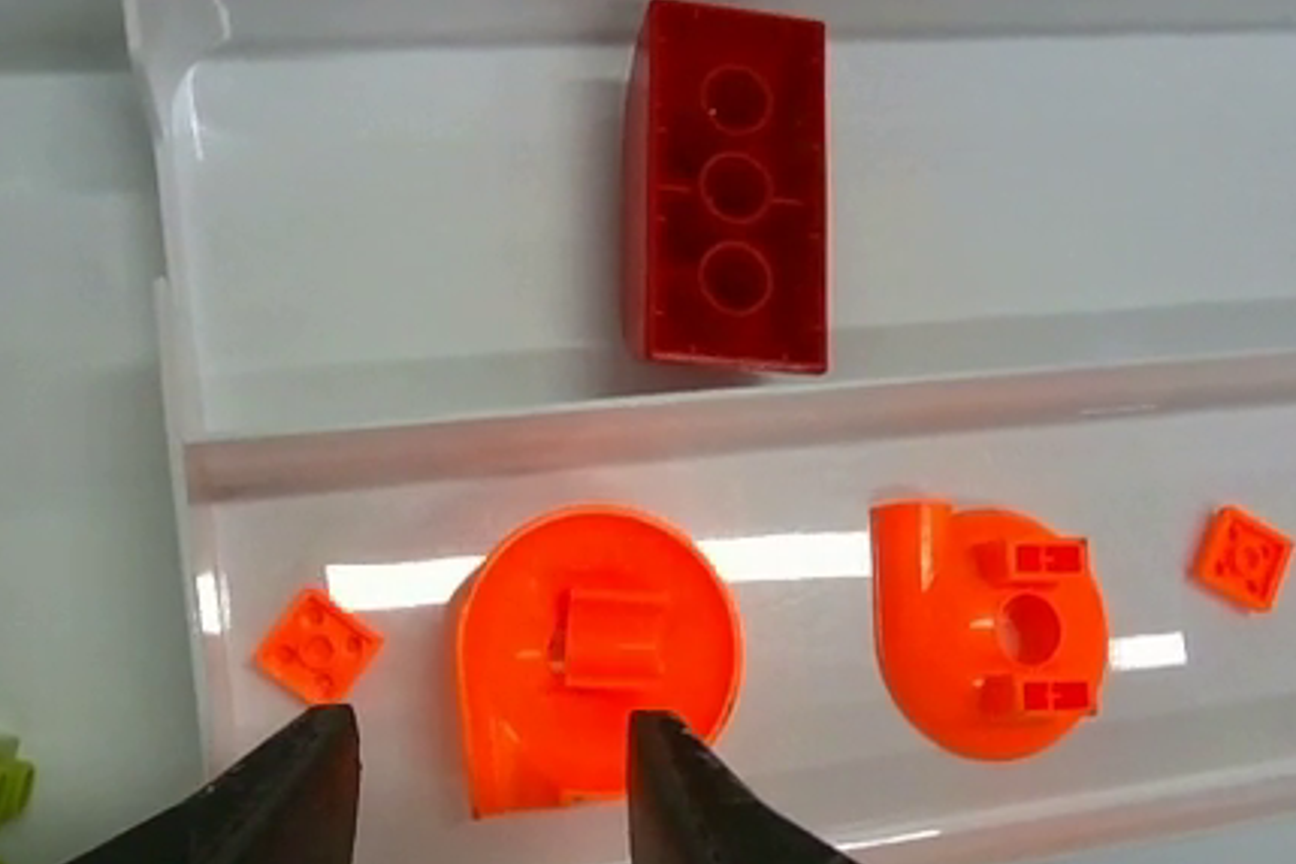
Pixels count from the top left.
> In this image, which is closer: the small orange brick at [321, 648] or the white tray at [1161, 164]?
Closer: the small orange brick
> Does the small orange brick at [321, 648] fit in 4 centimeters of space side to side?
yes
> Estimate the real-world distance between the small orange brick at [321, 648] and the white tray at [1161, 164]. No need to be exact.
I get 20 centimeters.
